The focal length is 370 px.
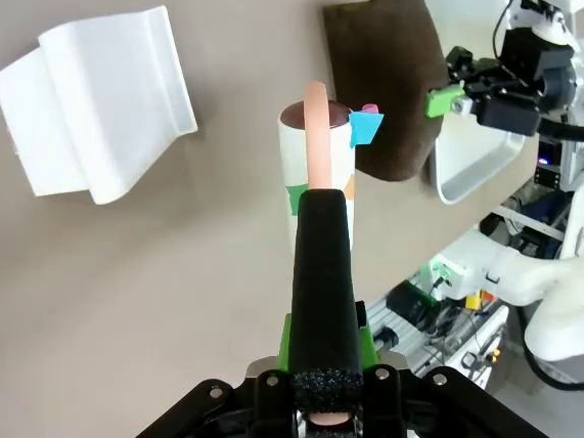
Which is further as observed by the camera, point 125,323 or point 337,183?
point 125,323

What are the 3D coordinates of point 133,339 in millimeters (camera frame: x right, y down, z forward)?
(-162, 123, 343)

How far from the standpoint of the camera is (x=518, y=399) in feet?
8.211

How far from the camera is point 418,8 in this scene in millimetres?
255

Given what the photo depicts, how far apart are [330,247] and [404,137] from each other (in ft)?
0.714

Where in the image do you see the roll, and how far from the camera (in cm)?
[316,158], 17.5 cm

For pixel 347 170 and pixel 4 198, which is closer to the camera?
pixel 347 170

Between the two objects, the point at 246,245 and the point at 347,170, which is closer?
the point at 347,170

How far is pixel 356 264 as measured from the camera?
1.588ft

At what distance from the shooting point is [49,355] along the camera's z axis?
0.970ft

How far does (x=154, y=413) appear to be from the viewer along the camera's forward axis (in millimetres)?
391

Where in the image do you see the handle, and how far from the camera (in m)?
[325, 291], 0.116 m

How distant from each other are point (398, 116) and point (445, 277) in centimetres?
63.2

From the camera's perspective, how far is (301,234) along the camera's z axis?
141 mm

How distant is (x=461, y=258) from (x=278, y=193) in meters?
0.579

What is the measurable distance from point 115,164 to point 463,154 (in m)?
0.505

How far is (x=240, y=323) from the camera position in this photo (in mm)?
412

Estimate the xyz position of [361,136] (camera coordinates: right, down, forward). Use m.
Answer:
(0.040, -0.047, 0.206)

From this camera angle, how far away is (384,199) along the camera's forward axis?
18.40 inches
